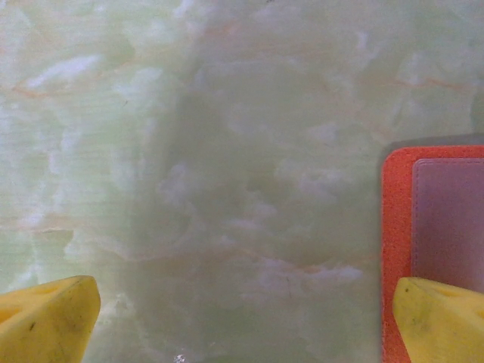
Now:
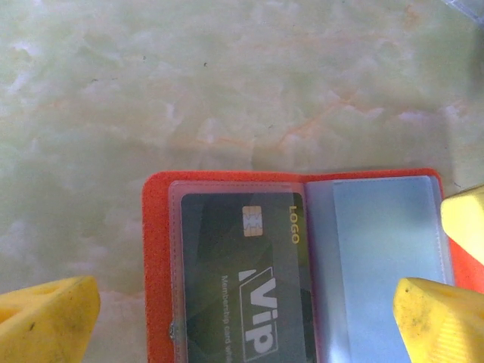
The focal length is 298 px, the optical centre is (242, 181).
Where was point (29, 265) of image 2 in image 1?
[188, 216]
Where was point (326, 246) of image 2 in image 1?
out of view
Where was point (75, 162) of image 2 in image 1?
[243, 100]
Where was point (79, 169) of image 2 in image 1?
[247, 108]
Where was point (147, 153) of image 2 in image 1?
[331, 94]
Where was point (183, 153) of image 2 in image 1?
[377, 96]
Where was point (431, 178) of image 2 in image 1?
out of view
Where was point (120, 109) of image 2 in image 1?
[299, 36]
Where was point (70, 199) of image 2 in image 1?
[236, 143]
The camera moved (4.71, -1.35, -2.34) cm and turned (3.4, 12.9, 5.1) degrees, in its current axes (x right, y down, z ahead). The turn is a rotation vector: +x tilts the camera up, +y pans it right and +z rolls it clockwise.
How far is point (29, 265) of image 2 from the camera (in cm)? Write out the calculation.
In image 1: (188, 216)
Lens distortion: small
Corrected for the turn = (188, 216) rotated by (-3.4, -12.9, -5.1) degrees = (118, 245)
Parallax in x = 118 - 29 = 89 px
Pixels from centre = 118 - 242 = -124 px
Depth = (focal length * move right - pixels from centre * move ahead) / parallax = (298 * 4.71 - (-124) * (-2.34)) / 89 = (1403.58 - 290.16) / 89 = 1113.42 / 89 = 12.5 cm
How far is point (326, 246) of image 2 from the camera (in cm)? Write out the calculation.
In image 1: out of view, so can't triangulate
Estimated depth: about 12.7 cm
